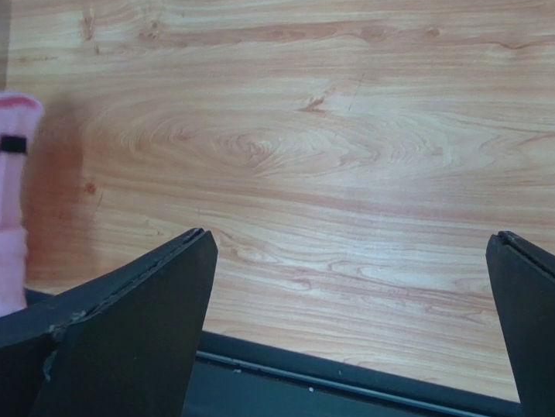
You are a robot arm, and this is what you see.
Query: Could you tell me how far apart the point at (x=320, y=412) and the point at (x=250, y=61) really are?
Options: 24.7 inches | 35.7 inches | 17.1 inches | 11.8 inches
Result: 11.8 inches
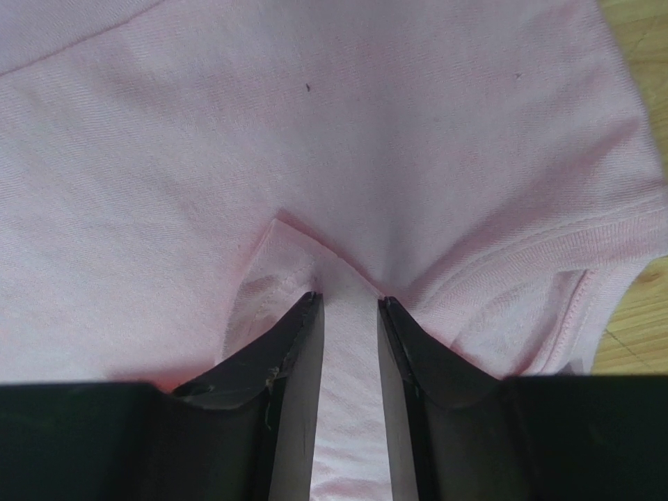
Query: Could you tell me how far apart the point at (x=536, y=150) and the point at (x=202, y=133) really are?
Options: 3.6 inches | 7.4 inches
Result: 3.6 inches
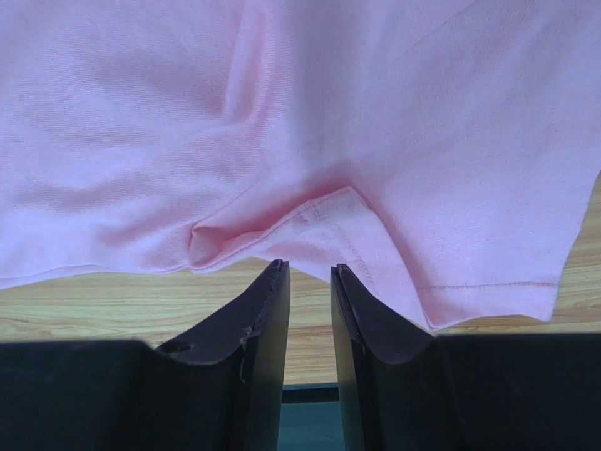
Query: Could you tell me how far apart the point at (x=169, y=122) and the point at (x=509, y=69) really are?
Options: 3.2 inches | 4.8 inches
Result: 4.8 inches
